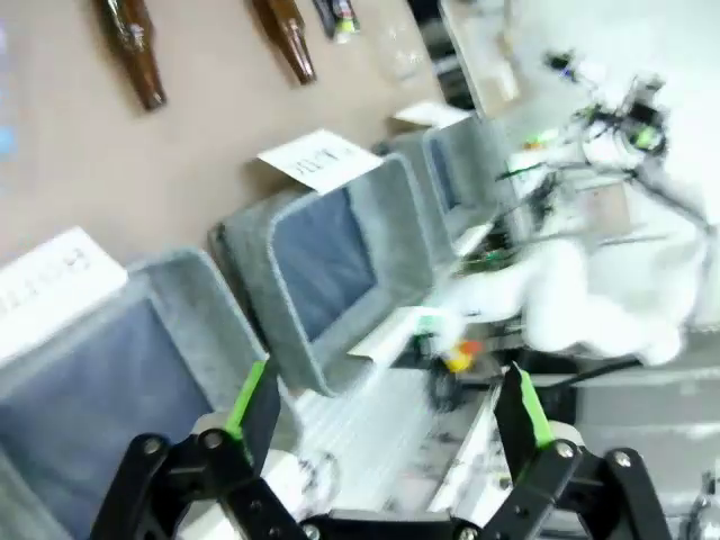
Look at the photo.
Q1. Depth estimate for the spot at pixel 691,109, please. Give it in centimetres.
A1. 193.5 cm.

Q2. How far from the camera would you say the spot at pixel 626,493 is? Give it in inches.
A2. I'd say 2.9 in.

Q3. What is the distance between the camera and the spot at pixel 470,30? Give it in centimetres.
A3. 165.3 cm from the camera.

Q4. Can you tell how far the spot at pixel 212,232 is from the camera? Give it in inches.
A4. It's 16.9 in away.

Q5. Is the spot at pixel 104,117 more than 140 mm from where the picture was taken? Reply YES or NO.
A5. YES

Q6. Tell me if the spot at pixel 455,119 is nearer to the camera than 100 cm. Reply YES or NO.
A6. YES

